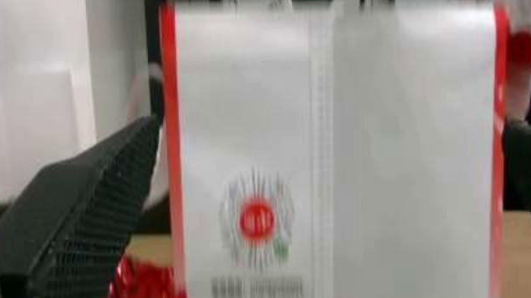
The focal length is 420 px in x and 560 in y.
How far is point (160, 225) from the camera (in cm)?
76.2
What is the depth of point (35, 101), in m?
0.816
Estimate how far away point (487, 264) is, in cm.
23.0
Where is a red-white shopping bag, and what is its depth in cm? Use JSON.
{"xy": [333, 140], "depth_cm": 24.1}
